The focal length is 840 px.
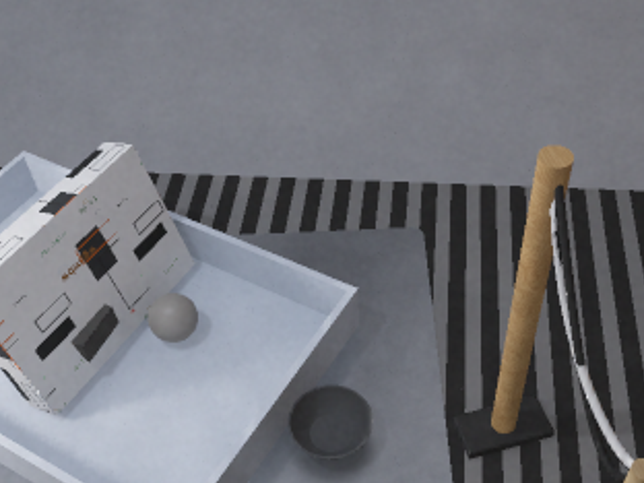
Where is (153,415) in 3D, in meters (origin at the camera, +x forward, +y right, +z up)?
(1.063, -0.214, -0.221)

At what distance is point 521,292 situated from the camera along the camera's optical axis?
82.3 centimetres

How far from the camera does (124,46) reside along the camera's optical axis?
2.816m

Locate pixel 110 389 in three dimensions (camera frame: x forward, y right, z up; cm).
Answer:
(109.6, -27.6, -19.3)

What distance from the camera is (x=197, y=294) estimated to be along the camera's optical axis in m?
1.200

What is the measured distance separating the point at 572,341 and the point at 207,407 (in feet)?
1.649

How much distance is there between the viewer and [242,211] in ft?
4.327

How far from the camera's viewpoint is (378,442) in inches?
40.22

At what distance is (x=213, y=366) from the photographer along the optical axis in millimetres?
1111

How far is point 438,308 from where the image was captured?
45.79 inches

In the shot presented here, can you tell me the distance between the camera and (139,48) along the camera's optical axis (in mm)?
2803

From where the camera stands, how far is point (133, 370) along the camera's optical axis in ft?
3.656

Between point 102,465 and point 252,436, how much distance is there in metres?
0.203

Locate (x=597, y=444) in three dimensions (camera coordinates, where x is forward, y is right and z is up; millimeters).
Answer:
(748, 247, -182)
